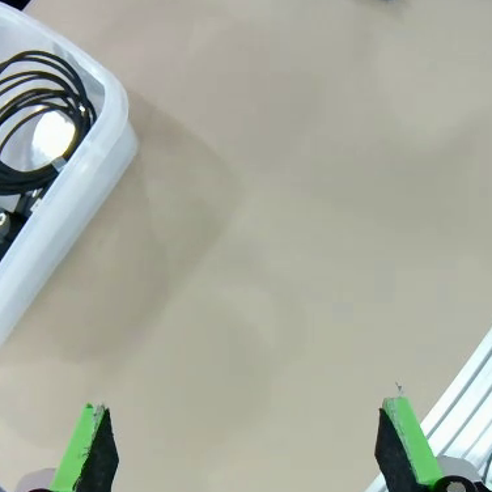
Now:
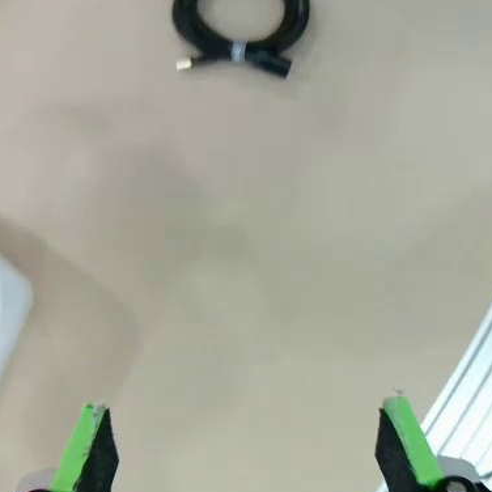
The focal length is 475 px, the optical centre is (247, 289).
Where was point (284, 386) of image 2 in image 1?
[375, 258]
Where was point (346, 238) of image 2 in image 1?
[439, 132]
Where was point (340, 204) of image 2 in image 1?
[435, 104]
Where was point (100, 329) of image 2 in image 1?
[200, 185]
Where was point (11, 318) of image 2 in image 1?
[118, 155]
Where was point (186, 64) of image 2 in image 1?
out of view
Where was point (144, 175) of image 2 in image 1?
[262, 56]
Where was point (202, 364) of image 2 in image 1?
[298, 227]
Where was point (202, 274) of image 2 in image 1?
[308, 144]
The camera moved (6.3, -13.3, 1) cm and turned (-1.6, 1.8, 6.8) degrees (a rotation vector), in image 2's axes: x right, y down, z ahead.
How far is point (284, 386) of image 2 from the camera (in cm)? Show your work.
Match in image 1: (375, 258)
Lens distortion: small
Corrected for the turn = (375, 258) rotated by (1.6, -1.8, -6.8) degrees = (354, 231)
Disparity in y = 231 − 386 = -155 px
Pixels from centre = 231 − 289 = -58 px
Depth = (focal length × move down − pixels from centre × move ahead) / disparity = (475 × (-13.3) − (-58) × 1) / (-155) = (-6317.5 − (-58)) / (-155) = -6259.5 / (-155) = 40.4 cm
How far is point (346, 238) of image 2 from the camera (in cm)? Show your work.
Match in image 1: (439, 132)
Lens distortion: too large to triangulate
Depth by eye ≈ 38.9 cm
